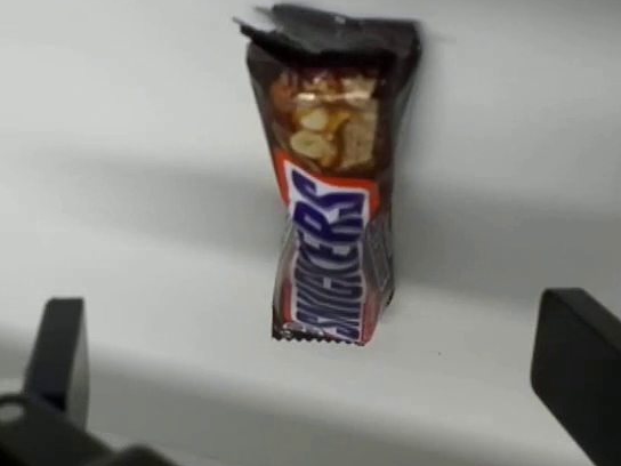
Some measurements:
Q: depth of the chocolate bar at pixel (329, 194)
A: 210 millimetres
Q: Give me the range from the camera to the surface at (207, 22).
A: 196 millimetres
Q: Checking: how far is the surface at (174, 366) from the chocolate bar at pixel (329, 194)?
A: 159 millimetres
Q: Which sits in front relative to the camera, the surface at (521, 206) or the surface at (594, 56)?
A: The surface at (594, 56)
Q: Does the surface at (174, 366) appear closer to the camera than the surface at (95, 97) in this picture?
A: No
